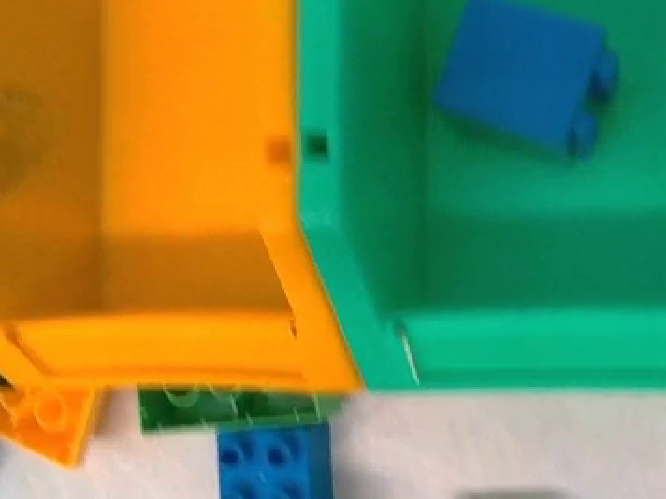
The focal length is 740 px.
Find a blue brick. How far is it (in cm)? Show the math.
Position in the image: (528, 68)
Opposite edges: (453, 45), (607, 100)
Size in the image = sqrt((607 - 453)^2 + (100 - 45)^2) = 164 px
Actual size: about 4.6 cm
Distance = focal length * actual size / size in the image = 740 * 4.6 / 164 = 20.8 cm
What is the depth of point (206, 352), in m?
0.212
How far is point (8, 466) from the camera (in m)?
0.280
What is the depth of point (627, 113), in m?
0.217
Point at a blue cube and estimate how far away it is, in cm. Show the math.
Position in the image: (274, 470)
Opposite edges: (219, 479), (331, 474)
Size in the image = sqrt((331 - 219)^2 + (479 - 474)^2) = 112 px
Actual size: about 3.5 cm
Distance = focal length * actual size / size in the image = 740 * 3.5 / 112 = 23.1 cm
